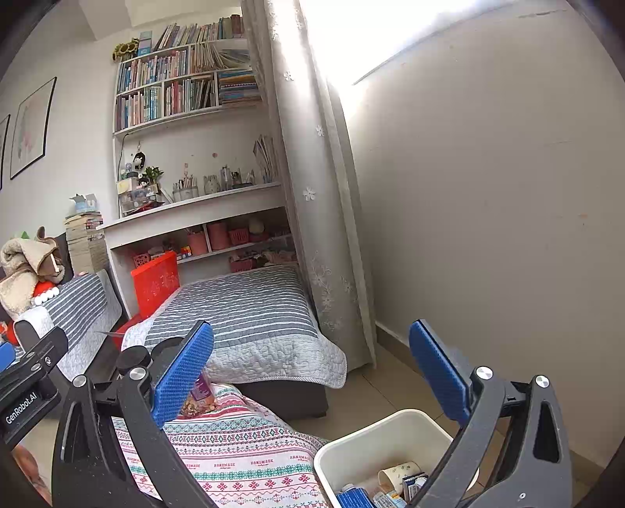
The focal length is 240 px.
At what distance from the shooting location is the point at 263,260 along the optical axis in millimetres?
1174

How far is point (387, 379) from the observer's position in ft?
2.53

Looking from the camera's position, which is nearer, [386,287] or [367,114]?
[367,114]

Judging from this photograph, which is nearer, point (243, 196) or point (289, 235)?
point (243, 196)

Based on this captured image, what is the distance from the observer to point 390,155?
2.282ft

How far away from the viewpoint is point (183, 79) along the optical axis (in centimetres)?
98.6

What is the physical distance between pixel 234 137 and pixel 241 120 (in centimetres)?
12.4

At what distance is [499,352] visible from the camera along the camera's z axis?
442 mm

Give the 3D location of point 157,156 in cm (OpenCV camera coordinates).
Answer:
(-94.1, -60.1, 115.0)

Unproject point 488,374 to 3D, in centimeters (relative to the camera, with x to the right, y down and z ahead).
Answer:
(6.2, 4.2, 6.0)

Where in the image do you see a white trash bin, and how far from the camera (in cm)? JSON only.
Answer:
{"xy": [395, 430], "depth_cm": 36.3}

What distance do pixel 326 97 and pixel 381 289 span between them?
726 millimetres

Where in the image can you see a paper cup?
(399,471)

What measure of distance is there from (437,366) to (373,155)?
818 mm

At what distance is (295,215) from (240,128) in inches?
36.62

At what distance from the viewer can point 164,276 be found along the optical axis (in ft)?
2.83

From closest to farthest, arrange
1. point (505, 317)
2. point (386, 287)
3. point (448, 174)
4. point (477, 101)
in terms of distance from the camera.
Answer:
point (477, 101)
point (505, 317)
point (448, 174)
point (386, 287)

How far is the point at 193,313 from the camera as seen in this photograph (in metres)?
0.65

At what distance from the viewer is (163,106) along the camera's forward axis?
98.7 centimetres
